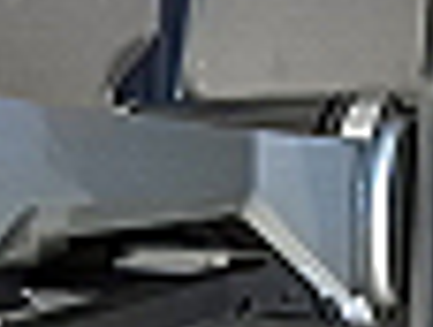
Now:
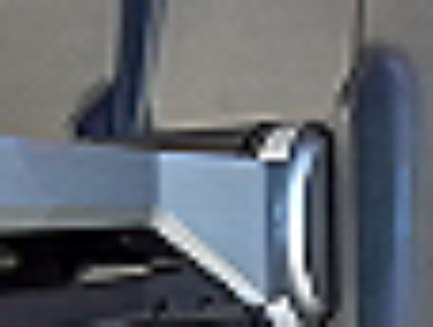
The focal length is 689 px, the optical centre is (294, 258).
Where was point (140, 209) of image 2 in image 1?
[234, 198]
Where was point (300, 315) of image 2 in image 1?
[375, 311]
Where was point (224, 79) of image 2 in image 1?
[274, 42]
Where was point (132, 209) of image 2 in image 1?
[227, 199]
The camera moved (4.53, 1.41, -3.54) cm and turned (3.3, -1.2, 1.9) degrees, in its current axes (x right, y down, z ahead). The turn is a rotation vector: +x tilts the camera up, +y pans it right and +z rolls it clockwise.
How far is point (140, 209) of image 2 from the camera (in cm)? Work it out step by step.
Same point in image 1: (234, 198)
Lens distortion: small
With the camera's turn undone = (234, 198) rotated by (-3.3, 1.2, -1.9) degrees = (247, 240)
Shift in x = 247 - 140 = 107 px
Pixels from centre = 247 - 294 = -47 px
Depth = (focal length × move right - pixels from centre × move ahead) / shift = (689 × 4.53 - (-47) × (-3.54)) / 107 = (3121.17 - 166.38) / 107 = 2954.79 / 107 = 27.6 cm
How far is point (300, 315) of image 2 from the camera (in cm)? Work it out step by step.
Same point in image 1: (375, 311)
Lens distortion: small
With the camera's turn undone = (375, 311) rotated by (-3.3, 1.2, -1.9) degrees = (393, 348)
Shift in x = 393 - 300 = 93 px
Pixels from centre = 393 - 294 = 99 px
Depth = (focal length × move right - pixels from centre × move ahead) / shift = (689 × 4.53 - 99 × (-3.54)) / 93 = (3121.17 - (-350.46)) / 93 = 3471.63 / 93 = 37.3 cm
